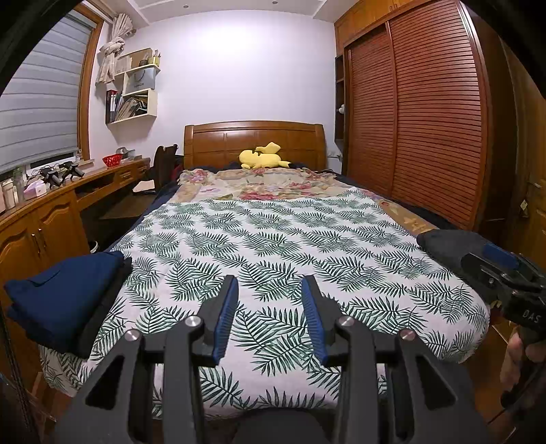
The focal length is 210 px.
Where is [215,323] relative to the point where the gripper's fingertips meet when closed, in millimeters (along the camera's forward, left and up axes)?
(-48, 24, -7)

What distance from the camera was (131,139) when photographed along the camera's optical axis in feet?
5.953

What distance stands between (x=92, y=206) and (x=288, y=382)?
1.587 m

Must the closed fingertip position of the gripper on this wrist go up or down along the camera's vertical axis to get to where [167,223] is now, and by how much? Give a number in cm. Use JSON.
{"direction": "up", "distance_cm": 5.2}

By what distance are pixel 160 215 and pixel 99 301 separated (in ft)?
2.296

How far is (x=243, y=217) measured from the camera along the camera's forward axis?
0.929 meters

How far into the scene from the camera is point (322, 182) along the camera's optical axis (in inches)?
64.68

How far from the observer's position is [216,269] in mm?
563

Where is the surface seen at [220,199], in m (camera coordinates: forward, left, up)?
(1.193, 0.291, 0.160)

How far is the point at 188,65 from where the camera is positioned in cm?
161.7

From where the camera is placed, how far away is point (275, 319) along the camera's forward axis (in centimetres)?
38.3

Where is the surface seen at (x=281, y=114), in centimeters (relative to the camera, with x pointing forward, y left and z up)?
(201.6, -11.7, 120.9)

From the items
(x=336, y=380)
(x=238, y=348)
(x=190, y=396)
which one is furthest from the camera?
(x=238, y=348)

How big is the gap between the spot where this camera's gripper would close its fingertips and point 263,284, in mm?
390

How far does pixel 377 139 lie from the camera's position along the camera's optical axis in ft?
4.378

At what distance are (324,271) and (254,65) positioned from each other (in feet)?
7.315

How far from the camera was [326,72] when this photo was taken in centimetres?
185.9

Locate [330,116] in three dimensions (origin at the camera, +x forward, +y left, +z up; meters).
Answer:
(2.083, -0.685, 1.263)

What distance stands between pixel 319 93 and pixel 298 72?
0.340 m

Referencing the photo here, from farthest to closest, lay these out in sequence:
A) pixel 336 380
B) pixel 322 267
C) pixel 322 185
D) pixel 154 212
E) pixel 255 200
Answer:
pixel 322 185
pixel 255 200
pixel 154 212
pixel 322 267
pixel 336 380

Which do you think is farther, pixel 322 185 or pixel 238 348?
pixel 322 185

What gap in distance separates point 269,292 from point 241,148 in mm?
1789

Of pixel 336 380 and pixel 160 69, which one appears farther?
pixel 160 69

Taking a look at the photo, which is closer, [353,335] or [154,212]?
[353,335]

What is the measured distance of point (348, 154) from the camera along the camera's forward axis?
6.047 feet

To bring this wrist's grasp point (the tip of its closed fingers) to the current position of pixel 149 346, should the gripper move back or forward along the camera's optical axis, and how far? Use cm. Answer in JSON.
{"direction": "back", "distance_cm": 6.4}

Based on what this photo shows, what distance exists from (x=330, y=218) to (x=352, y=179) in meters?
0.947
